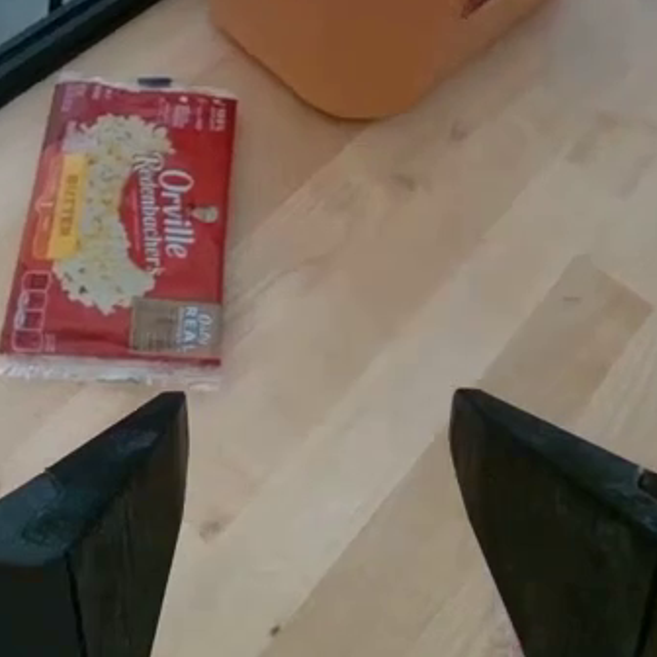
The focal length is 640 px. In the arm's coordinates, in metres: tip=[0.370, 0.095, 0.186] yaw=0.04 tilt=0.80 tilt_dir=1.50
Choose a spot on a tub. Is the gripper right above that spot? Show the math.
Tub: at (370, 38)
Spot straight below the gripper: (246, 543)
Offset right in the picture ~ 0.052 m
Offset up in the picture ~ 0.226 m
Picture right, in the arm's axes = (cos(yaw), sin(yaw)) = (cos(0.04), sin(0.04)) = (0.999, 0.040)
Picture up, in the arm's axes = (-sin(yaw), cos(yaw)) = (-0.040, 0.999)
Move = offset right * picture right + offset up * picture up = 0.052 * (0.999, 0.040) + 0.226 * (-0.040, 0.999) = (0.043, 0.228) m
Target = tip + move = (0.370, 0.095) + (0.043, 0.228) = (0.413, 0.323) m
Distance to move = sqrt(0.043**2 + 0.228**2) = 0.232 m
Lined up (within 0.02 m)? 0.232 >= 0.02, so no
